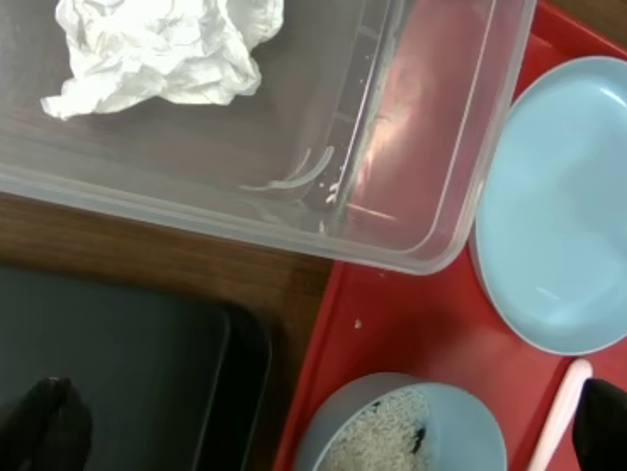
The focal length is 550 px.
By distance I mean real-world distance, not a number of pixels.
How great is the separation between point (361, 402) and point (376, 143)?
5.27 inches

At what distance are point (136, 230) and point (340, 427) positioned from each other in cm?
13.8

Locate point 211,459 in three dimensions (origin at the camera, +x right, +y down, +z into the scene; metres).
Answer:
(-0.051, 0.113, 0.285)

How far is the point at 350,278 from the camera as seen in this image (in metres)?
0.303

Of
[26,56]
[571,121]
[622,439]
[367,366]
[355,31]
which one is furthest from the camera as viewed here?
[571,121]

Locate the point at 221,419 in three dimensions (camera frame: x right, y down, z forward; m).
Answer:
(-0.046, 0.092, 0.283)

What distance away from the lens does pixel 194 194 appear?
26.4 cm

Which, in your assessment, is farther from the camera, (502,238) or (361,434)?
(502,238)

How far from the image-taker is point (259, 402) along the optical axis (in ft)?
0.925

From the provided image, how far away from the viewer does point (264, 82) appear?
10.64 inches

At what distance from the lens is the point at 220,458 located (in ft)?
0.933

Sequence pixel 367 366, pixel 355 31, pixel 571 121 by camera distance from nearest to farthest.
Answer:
1. pixel 355 31
2. pixel 367 366
3. pixel 571 121

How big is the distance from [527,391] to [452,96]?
23.4cm

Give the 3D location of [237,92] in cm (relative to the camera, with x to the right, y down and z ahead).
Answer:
(-3.2, -6.0, 23.0)

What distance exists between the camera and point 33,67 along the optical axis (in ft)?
0.766

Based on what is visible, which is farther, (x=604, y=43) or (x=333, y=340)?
(x=604, y=43)

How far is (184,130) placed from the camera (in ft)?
0.852

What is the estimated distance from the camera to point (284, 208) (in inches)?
11.12

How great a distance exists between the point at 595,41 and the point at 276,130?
213mm

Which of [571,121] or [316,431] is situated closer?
[316,431]

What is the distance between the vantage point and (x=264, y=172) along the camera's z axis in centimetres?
27.6

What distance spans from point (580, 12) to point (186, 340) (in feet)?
1.008

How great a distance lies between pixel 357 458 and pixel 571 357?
0.567 feet
